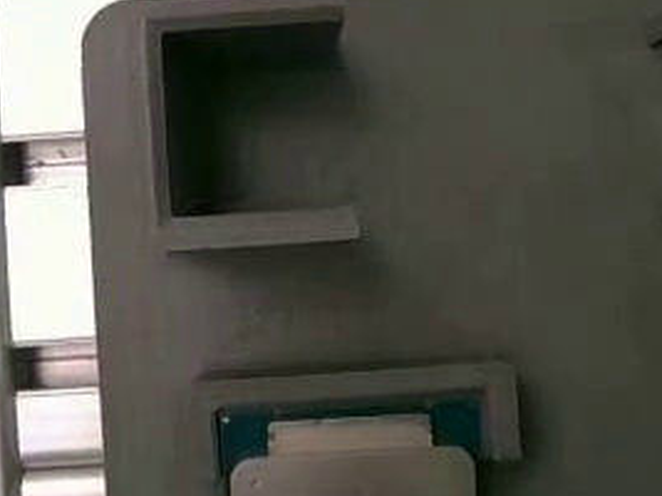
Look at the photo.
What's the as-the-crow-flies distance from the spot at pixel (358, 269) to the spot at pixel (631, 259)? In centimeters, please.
5.2 cm.

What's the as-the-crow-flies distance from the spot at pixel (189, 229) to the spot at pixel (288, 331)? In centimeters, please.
4.6 cm.

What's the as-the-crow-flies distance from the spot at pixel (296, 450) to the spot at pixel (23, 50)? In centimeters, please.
9.3 cm.

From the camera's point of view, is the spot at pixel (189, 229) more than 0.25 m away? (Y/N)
N.

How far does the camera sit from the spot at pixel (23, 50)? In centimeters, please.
18.9 cm.

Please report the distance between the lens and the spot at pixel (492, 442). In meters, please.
0.176 m.

